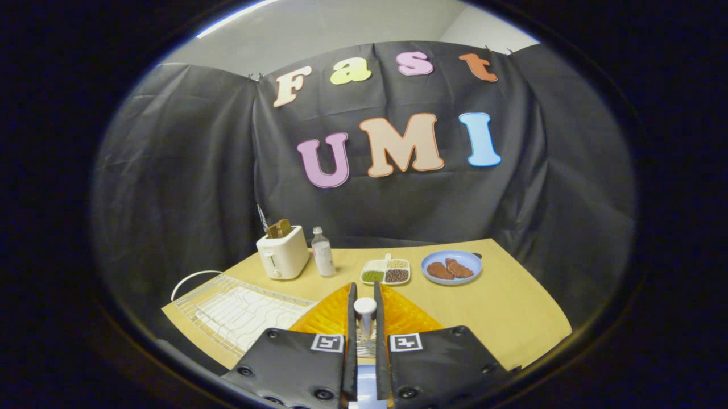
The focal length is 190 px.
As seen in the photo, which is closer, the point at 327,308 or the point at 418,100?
the point at 327,308

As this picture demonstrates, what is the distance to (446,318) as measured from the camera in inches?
13.33

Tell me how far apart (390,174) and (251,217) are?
914mm

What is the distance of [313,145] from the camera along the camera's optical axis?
94.4 cm

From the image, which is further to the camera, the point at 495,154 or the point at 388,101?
the point at 388,101

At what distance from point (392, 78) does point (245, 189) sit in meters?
1.170

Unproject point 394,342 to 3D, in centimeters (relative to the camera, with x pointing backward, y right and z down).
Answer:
(-6.1, 1.2, 6.5)

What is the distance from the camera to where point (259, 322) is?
1.136ft

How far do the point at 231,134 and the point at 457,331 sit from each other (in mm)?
1383

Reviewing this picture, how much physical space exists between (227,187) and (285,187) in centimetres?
38.4

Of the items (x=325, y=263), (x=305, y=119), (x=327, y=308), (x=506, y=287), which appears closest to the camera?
(x=327, y=308)

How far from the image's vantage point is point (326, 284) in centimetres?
56.7

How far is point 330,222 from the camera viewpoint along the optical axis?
3.331ft

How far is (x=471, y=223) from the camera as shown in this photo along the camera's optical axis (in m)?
0.798

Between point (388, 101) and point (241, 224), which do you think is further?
point (241, 224)

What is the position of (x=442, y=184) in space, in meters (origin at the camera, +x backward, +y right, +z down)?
(-0.820, 0.356, -0.146)

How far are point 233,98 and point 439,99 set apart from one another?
4.456 ft

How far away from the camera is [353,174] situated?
0.924m

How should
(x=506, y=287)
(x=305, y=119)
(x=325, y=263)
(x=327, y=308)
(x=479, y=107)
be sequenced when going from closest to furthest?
1. (x=327, y=308)
2. (x=506, y=287)
3. (x=325, y=263)
4. (x=479, y=107)
5. (x=305, y=119)

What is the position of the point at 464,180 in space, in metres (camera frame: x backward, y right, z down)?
(-0.782, 0.460, -0.170)

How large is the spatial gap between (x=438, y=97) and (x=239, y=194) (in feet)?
4.279

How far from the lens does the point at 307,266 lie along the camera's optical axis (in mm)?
698

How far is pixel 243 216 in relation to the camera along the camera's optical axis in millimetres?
984
